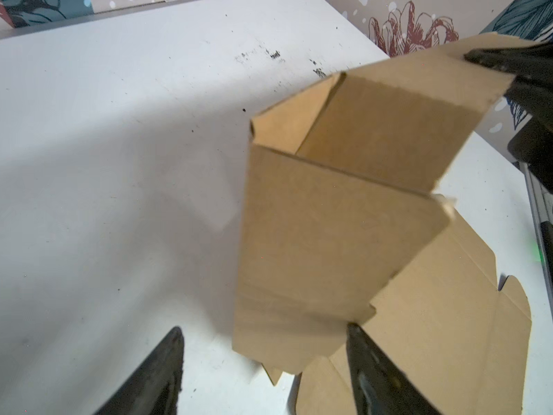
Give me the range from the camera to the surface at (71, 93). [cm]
approx. 20.7 cm
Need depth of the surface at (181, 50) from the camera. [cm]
approx. 29.3 cm
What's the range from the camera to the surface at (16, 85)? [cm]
approx. 19.0 cm
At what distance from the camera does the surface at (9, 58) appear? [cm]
approx. 19.7 cm
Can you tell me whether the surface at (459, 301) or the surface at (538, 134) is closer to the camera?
the surface at (538, 134)
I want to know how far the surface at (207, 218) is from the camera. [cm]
approx. 21.2 cm
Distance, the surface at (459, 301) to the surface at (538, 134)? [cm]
approx. 20.9 cm
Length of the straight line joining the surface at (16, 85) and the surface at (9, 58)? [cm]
approx. 3.2 cm
